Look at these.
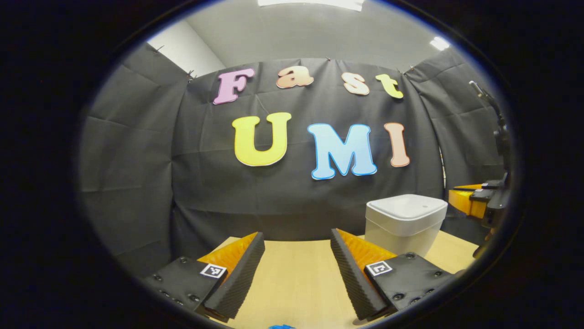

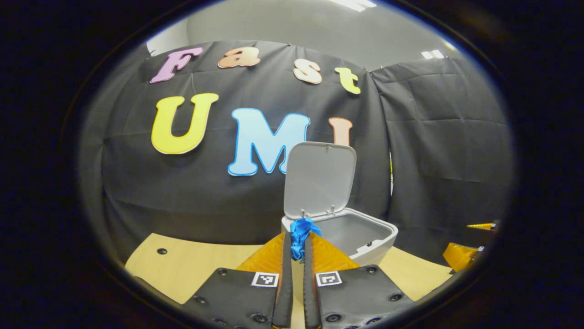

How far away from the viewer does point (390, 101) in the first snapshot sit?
29.8 inches
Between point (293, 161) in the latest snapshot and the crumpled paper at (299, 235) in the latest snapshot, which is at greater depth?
point (293, 161) in the latest snapshot
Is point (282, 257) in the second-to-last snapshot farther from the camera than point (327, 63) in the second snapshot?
no
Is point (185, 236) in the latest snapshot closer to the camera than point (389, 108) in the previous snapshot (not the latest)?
yes
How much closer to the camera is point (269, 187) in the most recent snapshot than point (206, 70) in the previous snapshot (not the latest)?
18.6 inches
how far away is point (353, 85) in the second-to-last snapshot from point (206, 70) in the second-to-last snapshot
63.1 inches
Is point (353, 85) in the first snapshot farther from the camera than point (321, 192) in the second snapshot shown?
yes
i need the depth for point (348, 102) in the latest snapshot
31.7 inches
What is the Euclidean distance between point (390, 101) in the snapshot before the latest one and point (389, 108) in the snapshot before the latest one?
3.3 inches
